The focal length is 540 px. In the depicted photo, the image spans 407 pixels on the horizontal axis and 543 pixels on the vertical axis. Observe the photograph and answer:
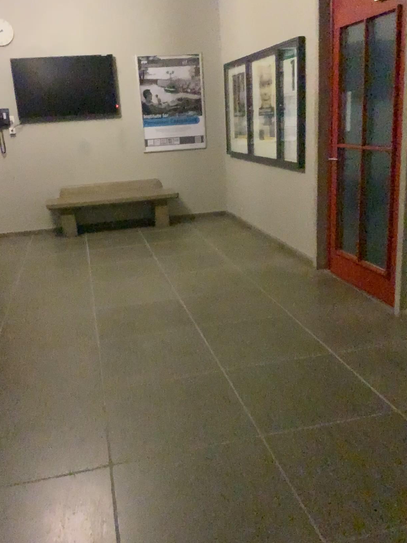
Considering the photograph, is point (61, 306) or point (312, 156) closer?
point (61, 306)

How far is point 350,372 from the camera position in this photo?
298cm

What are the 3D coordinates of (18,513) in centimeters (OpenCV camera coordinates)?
(-72, 94, 207)

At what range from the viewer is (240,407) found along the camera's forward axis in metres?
2.70

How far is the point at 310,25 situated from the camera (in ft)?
15.3

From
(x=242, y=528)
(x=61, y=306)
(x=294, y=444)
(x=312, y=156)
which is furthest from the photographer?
(x=312, y=156)

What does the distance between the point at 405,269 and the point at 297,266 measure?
145 cm

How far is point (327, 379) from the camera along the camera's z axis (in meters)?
2.92

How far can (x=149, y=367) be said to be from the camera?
3201 mm

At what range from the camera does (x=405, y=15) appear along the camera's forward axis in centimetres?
321

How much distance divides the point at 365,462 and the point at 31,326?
2606 mm

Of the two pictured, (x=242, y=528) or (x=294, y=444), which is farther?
(x=294, y=444)

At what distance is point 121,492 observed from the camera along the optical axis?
7.04 ft

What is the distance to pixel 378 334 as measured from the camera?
3.43m

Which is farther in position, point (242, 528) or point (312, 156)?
point (312, 156)

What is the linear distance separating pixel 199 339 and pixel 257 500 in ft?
5.11

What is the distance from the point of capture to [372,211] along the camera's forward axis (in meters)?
3.99

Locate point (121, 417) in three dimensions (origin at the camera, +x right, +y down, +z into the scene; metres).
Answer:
(-0.41, 0.73, 2.68)

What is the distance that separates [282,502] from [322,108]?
3.40 meters

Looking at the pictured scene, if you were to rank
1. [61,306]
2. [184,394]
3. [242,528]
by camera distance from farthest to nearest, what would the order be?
[61,306] → [184,394] → [242,528]

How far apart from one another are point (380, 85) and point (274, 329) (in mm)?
1814

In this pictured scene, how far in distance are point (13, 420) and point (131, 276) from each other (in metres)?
2.35

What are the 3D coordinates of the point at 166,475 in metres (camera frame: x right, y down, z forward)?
(-0.15, 0.85, 2.24)
